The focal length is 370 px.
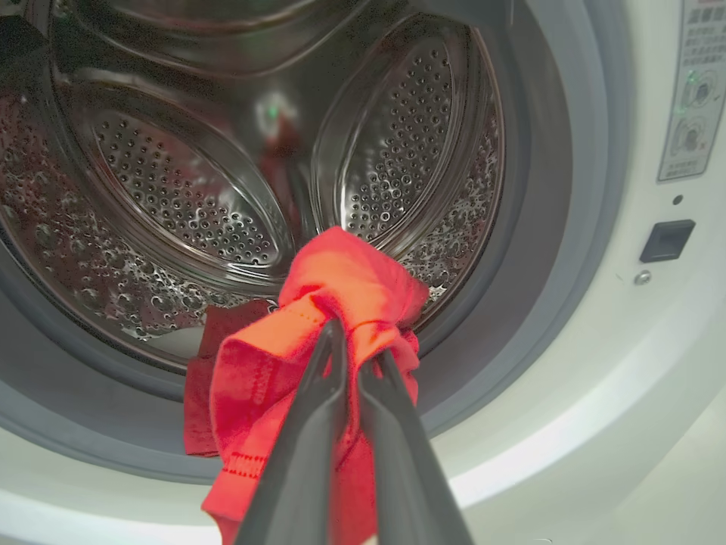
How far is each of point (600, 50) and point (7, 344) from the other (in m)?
0.288

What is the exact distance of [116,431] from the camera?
19.9cm

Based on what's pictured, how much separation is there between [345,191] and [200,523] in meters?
0.382

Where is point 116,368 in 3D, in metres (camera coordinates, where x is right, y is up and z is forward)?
(-0.162, -0.063, 0.230)

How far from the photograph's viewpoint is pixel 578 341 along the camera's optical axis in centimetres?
21.1

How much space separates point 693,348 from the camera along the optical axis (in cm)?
21.7

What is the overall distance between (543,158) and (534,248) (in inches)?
1.68

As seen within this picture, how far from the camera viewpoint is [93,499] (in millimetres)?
224

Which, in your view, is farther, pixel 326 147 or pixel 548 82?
pixel 326 147

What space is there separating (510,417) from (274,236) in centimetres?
36.5

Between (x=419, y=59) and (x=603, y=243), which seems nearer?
(x=603, y=243)

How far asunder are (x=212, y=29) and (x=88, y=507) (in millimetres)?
406

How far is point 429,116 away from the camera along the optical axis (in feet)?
1.450

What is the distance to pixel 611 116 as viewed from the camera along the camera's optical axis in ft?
0.454

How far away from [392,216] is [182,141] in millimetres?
275

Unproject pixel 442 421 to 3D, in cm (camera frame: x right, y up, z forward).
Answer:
(5.2, -9.7, 23.8)

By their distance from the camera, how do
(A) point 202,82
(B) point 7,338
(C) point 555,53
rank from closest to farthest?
(C) point 555,53 < (B) point 7,338 < (A) point 202,82

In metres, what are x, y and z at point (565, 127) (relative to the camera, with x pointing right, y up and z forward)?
(0.073, 0.053, 0.138)

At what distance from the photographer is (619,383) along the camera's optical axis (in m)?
0.231

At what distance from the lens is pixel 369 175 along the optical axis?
18.86 inches

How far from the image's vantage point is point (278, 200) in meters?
0.473

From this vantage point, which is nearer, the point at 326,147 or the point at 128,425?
the point at 128,425

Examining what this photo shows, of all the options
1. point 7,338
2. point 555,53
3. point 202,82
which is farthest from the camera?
point 202,82
